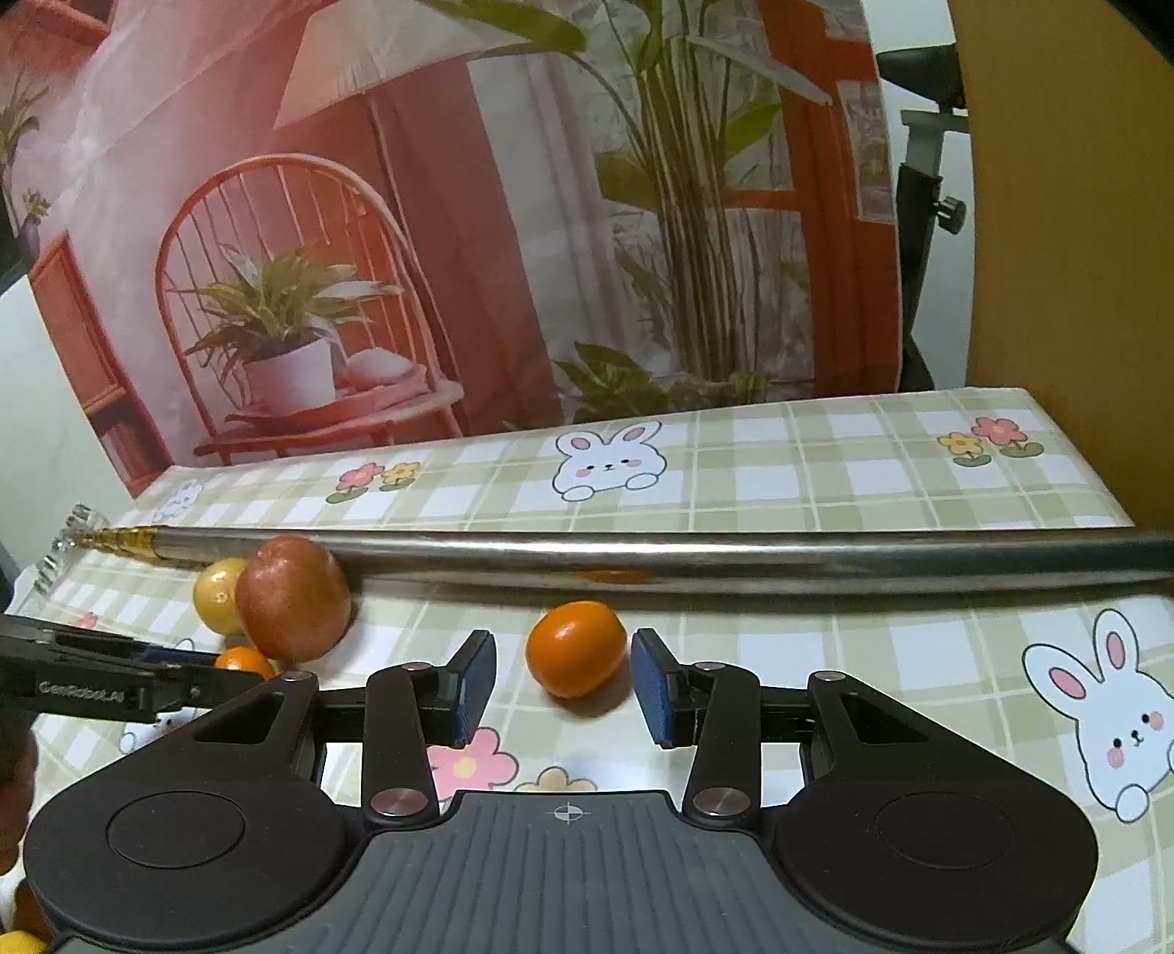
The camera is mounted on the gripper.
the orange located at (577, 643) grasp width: 4.0 cm
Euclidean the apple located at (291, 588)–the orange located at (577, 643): 14.6 cm
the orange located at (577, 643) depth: 20.3 cm
